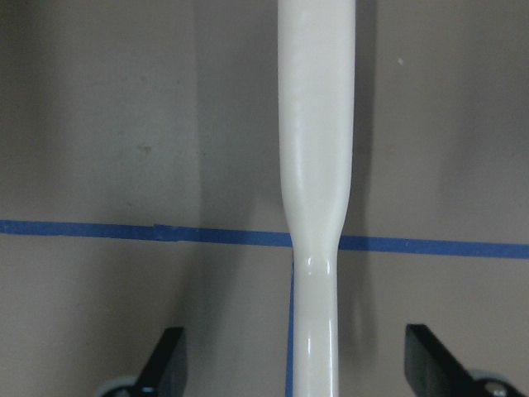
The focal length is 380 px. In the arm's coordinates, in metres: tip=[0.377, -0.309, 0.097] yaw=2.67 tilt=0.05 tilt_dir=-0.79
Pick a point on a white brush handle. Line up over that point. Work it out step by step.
White brush handle: pixel (316, 28)
Spot straight below the gripper: (293, 298)
Gap right in the picture ≈ 0.014 m
Gap up in the picture ≈ 0.138 m
Picture right, in the arm's axes = (cos(yaw), sin(yaw)) = (cos(2.67), sin(2.67)) = (-0.891, 0.454)
Picture up, in the arm's axes = (-sin(yaw), cos(yaw)) = (-0.454, -0.891)
Move = gap right × picture right + gap up × picture up = 0.014 × (-0.891, 0.454) + 0.138 × (-0.454, -0.891) = (-0.075, -0.117) m
New position = tip + move = (0.377, -0.309) + (-0.075, -0.117) = (0.302, -0.426) m
Length of the move = √((-0.075)² + (-0.117)²) = 0.139 m
Already lined up (within 0.02 m)? 0.139 ≥ 0.02, so no
